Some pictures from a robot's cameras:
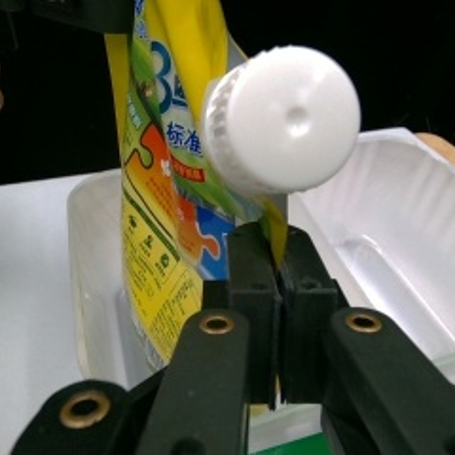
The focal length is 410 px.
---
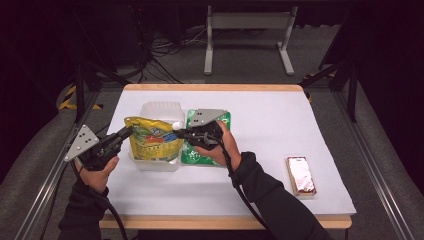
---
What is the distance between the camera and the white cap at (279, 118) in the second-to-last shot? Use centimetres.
Approx. 7.6cm
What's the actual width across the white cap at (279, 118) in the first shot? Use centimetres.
Approx. 3.0cm
